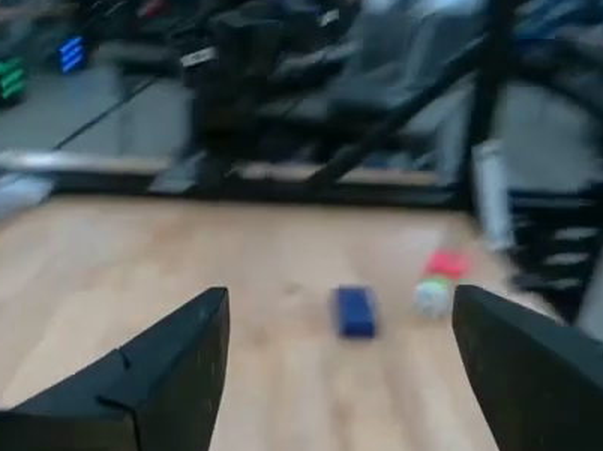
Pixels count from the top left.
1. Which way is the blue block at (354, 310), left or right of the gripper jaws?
Right.
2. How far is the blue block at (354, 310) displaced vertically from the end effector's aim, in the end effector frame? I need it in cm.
Down 17.1 cm.
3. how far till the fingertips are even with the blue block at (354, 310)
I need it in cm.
28.3 cm.
